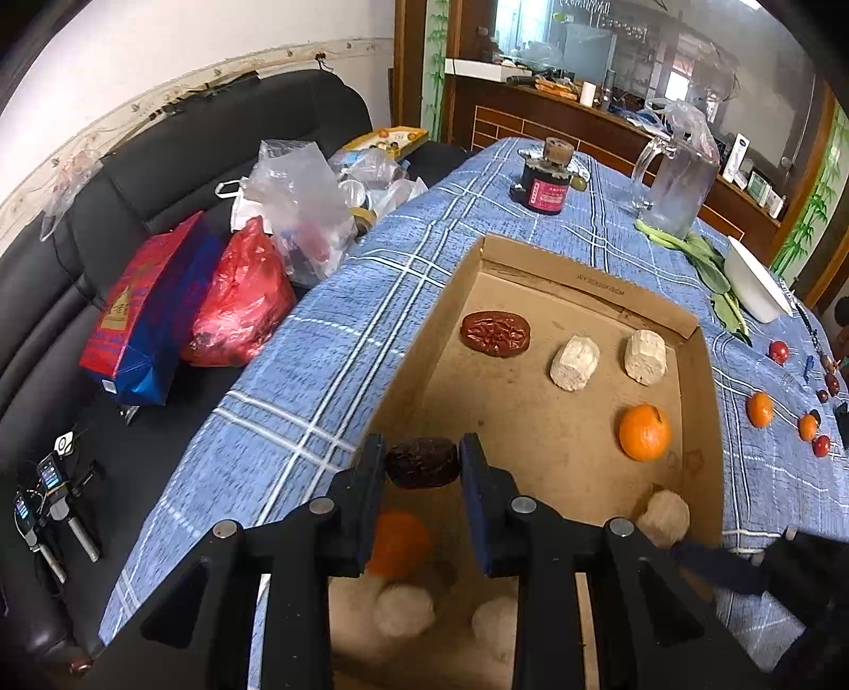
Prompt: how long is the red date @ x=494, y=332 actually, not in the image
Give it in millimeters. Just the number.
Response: 44

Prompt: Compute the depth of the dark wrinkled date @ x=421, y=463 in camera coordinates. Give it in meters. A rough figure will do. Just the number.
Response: 0.11

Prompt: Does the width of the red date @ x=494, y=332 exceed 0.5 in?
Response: yes

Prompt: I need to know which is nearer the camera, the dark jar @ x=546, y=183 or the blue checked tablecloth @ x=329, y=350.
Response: blue checked tablecloth

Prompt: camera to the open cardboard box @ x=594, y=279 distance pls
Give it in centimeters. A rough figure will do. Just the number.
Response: 22

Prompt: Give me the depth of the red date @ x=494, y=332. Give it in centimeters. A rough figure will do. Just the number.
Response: 20

